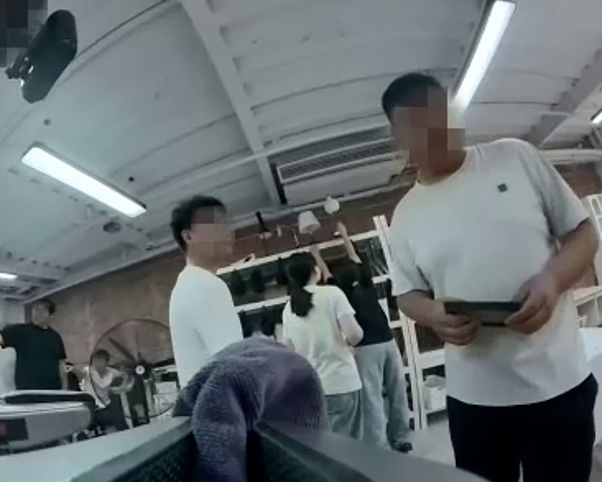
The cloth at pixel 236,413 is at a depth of 0.08 m.
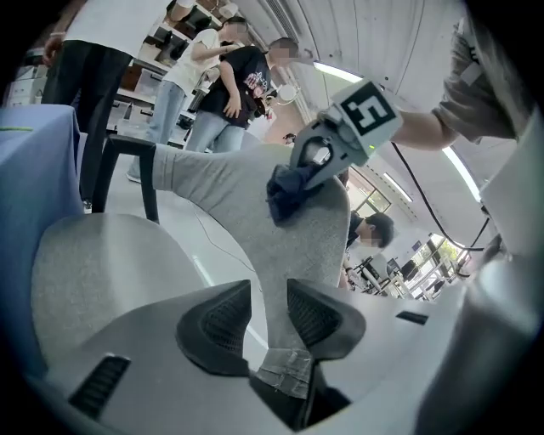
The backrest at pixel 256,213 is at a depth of 0.29 m.
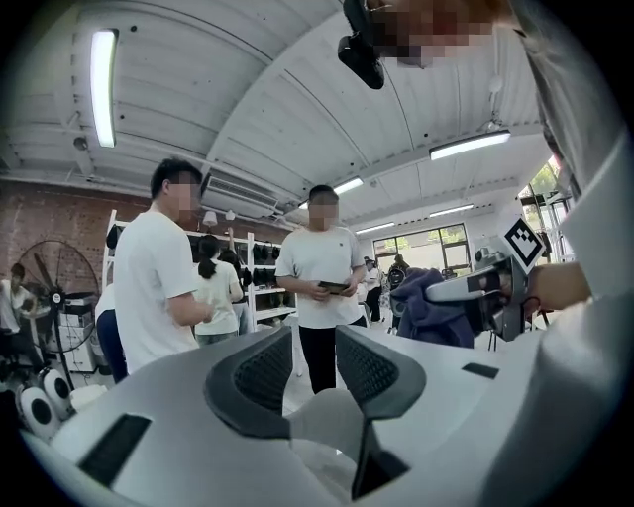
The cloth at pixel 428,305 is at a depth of 0.17 m.
